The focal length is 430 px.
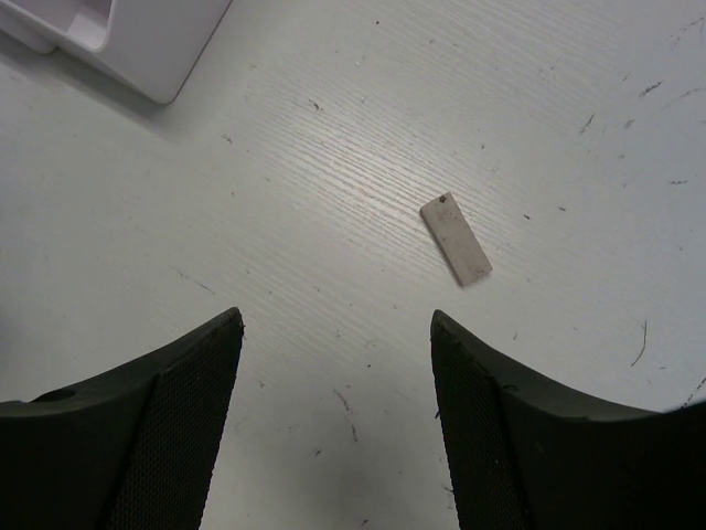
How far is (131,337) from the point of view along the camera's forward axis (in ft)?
0.93

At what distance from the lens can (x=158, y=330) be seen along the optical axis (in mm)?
282

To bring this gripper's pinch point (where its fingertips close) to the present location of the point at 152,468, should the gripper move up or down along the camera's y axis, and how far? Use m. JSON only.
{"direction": "down", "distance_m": 0.022}

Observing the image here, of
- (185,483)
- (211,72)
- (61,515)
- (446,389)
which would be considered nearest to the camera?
(61,515)

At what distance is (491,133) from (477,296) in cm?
10.3

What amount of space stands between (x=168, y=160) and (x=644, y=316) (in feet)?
1.04

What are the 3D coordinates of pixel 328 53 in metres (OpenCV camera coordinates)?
(-0.017, -0.143, 0.281)

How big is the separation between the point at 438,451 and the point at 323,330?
0.10 metres

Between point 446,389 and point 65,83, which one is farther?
point 65,83

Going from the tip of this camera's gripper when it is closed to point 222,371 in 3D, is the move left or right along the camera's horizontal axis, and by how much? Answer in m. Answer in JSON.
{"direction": "left", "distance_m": 0.032}

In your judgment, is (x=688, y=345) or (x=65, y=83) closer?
(x=688, y=345)

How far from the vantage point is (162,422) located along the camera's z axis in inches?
3.48

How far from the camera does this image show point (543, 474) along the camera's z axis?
62 millimetres

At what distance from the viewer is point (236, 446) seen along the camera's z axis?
0.28 m

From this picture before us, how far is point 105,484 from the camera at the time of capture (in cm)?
6.8

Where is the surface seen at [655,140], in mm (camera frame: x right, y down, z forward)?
(186, -80, 262)

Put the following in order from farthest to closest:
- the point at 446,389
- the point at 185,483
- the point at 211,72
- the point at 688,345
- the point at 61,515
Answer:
the point at 211,72, the point at 688,345, the point at 446,389, the point at 185,483, the point at 61,515

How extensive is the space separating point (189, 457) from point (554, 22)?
31.1 centimetres

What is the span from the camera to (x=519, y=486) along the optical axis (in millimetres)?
71

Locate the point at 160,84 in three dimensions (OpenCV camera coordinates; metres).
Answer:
(-0.121, -0.117, 0.268)

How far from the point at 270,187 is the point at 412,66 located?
0.392ft

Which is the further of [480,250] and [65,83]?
[65,83]

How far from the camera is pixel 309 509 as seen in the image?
0.883 feet

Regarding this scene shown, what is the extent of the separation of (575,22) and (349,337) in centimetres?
24.4

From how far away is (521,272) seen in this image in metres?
0.27

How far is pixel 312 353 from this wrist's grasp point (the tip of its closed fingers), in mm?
130

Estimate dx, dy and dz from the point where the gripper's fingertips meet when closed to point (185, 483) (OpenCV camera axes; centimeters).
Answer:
(-3.3, 3.3, -4.8)
